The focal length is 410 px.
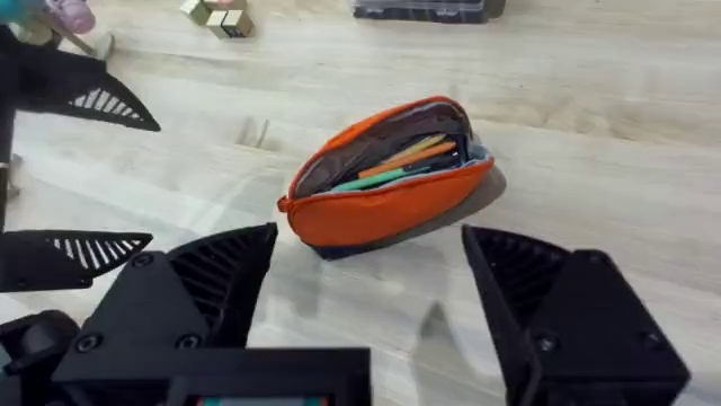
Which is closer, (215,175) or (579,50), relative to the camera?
(579,50)

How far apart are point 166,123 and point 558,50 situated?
58.0cm

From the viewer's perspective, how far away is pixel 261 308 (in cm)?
49.7

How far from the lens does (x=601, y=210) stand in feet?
1.35

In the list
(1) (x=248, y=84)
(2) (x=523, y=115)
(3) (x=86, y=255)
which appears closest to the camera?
(3) (x=86, y=255)

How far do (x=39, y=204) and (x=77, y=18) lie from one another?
334 mm

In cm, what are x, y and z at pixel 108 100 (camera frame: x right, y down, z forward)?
(-21.5, -8.0, 34.5)

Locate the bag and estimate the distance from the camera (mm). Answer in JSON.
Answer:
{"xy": [383, 203], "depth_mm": 411}

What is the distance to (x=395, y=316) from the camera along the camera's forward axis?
44.2 cm

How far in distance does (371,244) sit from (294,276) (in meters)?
0.10

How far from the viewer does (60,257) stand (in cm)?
29.4

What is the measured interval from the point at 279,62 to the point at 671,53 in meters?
0.50

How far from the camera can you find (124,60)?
29.84 inches

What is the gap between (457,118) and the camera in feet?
1.37

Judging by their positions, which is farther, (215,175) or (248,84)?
(248,84)

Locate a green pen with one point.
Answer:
(384,177)

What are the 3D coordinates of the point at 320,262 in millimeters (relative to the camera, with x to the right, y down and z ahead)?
(-54, 78, 493)

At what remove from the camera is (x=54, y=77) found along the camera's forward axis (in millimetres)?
304

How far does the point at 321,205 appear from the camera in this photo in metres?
0.43
